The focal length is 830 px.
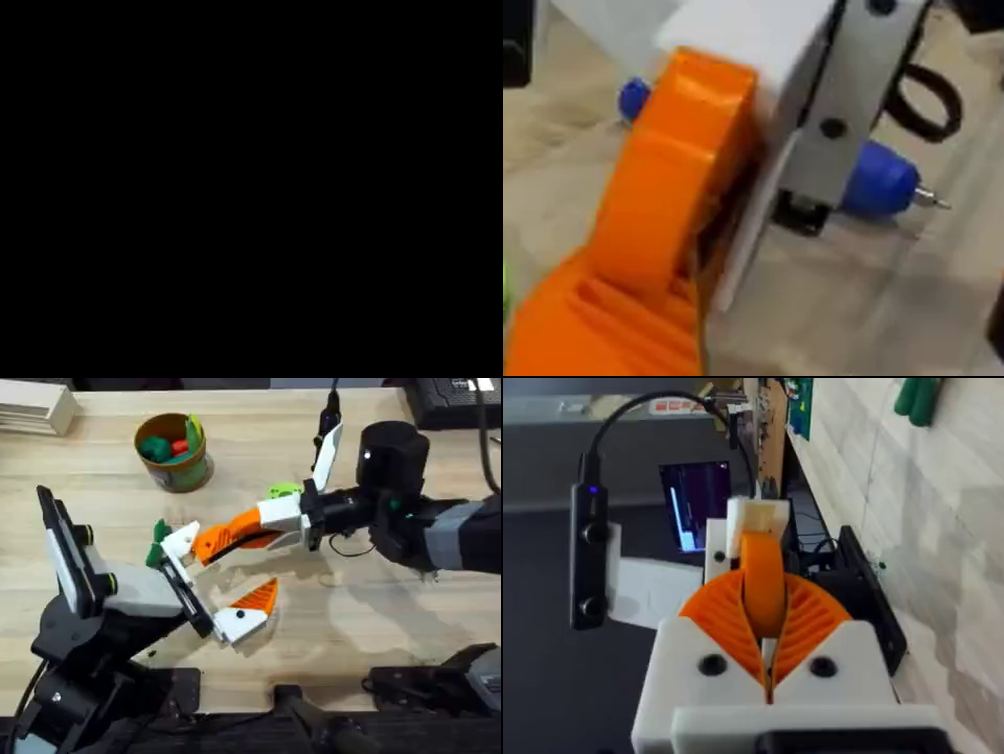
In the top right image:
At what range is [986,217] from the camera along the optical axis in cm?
60.0

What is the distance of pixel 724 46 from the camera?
0.601 ft

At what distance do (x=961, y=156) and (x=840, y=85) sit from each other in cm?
45.8

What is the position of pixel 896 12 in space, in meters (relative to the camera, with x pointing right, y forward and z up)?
(0.034, 0.220, 0.043)

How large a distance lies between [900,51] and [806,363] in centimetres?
23.5

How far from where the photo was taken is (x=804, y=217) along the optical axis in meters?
0.284

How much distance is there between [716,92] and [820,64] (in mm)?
71

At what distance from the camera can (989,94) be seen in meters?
0.791

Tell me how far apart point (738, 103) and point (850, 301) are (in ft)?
1.084

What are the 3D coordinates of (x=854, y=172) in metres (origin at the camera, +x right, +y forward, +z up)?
(0.061, 0.538, 0.009)

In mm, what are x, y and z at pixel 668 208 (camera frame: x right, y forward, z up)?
(-16, 153, -4)

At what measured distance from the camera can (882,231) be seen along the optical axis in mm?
552

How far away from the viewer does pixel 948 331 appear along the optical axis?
1.574 feet

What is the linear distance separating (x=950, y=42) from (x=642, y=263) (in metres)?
0.781

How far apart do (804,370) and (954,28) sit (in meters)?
0.589

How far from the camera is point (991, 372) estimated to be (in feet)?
1.503

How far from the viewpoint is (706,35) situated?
0.186 m

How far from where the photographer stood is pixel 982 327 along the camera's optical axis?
1.609 ft
